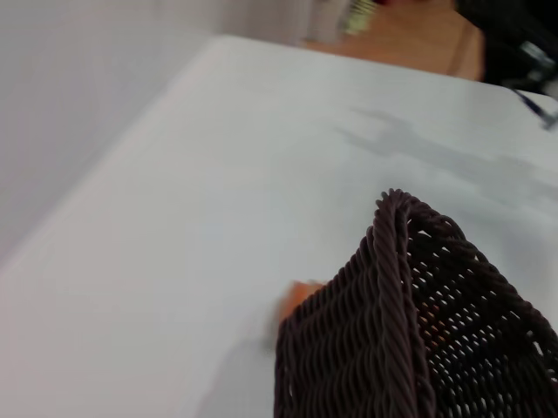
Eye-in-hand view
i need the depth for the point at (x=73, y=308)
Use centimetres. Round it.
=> 47 cm
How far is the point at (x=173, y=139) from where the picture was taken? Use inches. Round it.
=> 26 in
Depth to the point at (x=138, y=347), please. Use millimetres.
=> 450 mm
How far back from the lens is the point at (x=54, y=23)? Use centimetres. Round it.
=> 48 cm
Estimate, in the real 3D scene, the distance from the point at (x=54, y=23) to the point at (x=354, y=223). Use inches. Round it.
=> 14 in
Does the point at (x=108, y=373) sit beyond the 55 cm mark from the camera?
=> No
